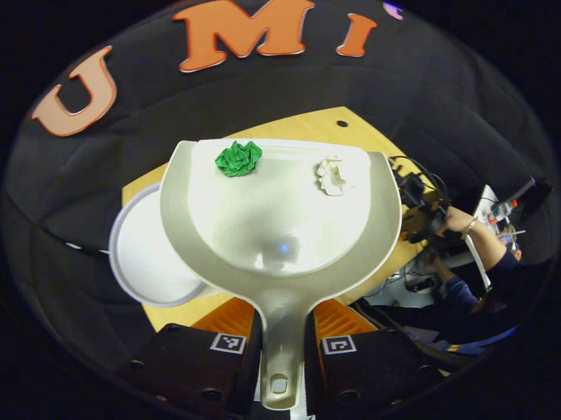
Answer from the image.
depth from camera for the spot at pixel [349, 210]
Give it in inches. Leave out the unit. 5.8
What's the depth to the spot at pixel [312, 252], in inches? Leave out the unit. 5.5
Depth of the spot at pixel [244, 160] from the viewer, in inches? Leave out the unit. 5.8
